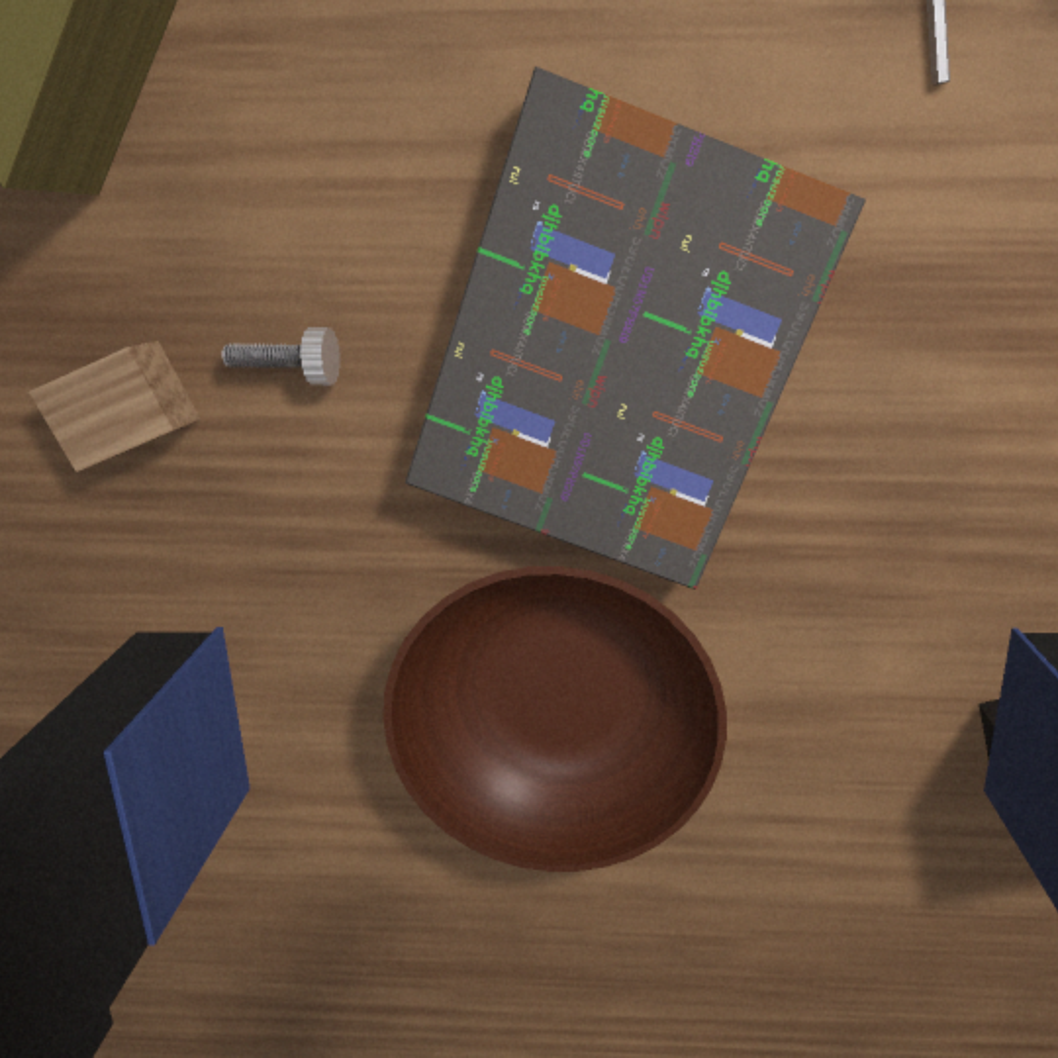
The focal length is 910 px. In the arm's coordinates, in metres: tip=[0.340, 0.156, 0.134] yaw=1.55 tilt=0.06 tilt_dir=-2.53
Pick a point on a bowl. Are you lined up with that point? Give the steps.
Bowl: at (555, 718)
Where the gripper would land: (637, 415)
Error right in the image ≈ -0.031 m
Error up in the image ≈ -0.124 m
Image right, in the arm's axes = (cos(yaw), sin(yaw)) = (cos(1.55), sin(1.55)) = (0.021, 1.000)
Image up, in the arm's axes = (-sin(yaw), cos(yaw)) = (-1.000, 0.021)
Move = error right * image right + error up * image up = -0.031 * (0.021, 1.000) + (-0.124) * (-1.000, 0.021) = (0.123, -0.034) m
Goal = tip + move = (0.340, 0.156) + (0.123, -0.034) = (0.463, 0.122) m
Distance to move = sqrt(0.123^2 + (-0.034)^2) = 0.128 m
Lined up (within 0.02 m)? 0.128 >= 0.02, so no
